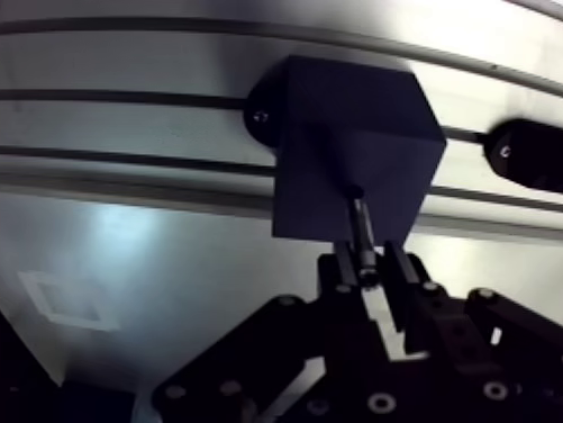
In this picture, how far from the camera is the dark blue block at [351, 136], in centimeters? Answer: 19 cm.
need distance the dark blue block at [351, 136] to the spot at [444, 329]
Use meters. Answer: 0.11 m.
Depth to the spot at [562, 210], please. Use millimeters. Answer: 306 mm.
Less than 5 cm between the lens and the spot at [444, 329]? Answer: No.
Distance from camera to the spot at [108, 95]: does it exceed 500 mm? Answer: No.
